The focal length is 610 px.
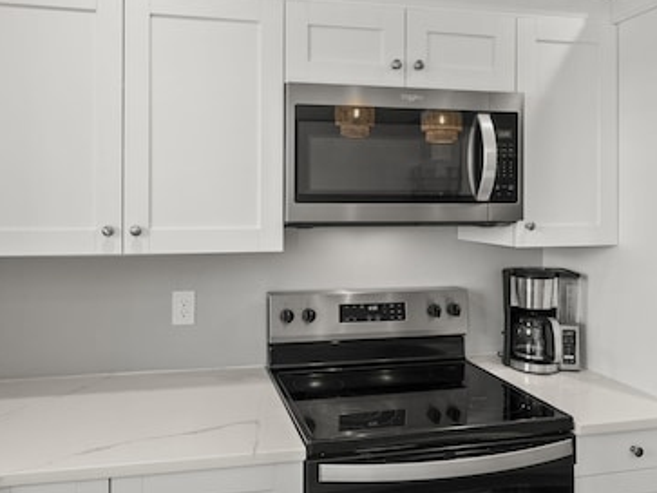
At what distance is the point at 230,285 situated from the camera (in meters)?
2.12

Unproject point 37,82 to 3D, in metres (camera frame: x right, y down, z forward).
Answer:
(-0.79, -0.45, 1.58)

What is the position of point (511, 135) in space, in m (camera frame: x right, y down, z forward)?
(0.58, -0.36, 1.97)

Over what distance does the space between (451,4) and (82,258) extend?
4.73 feet

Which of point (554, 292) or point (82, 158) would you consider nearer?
point (82, 158)

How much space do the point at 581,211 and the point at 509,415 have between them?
733 mm

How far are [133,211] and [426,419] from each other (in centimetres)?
100

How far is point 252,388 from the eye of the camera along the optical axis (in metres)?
1.96

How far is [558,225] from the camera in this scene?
2.06 meters

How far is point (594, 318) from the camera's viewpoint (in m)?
2.24

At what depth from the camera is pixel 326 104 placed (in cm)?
181

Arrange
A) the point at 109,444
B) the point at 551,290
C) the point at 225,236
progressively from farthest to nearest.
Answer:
the point at 551,290, the point at 225,236, the point at 109,444

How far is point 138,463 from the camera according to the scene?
1424 millimetres

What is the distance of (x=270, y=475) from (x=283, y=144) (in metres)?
0.90

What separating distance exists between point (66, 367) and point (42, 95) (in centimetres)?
90

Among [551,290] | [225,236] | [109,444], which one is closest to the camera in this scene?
[109,444]

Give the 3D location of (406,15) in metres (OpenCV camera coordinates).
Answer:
(0.24, -0.72, 1.87)

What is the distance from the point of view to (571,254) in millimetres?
2360

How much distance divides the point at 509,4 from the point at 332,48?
0.61 metres

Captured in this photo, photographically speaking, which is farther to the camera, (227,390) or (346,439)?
(227,390)

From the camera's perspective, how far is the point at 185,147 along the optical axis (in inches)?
67.6

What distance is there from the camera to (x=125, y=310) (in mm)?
2025

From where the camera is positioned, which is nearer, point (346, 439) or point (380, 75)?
point (346, 439)
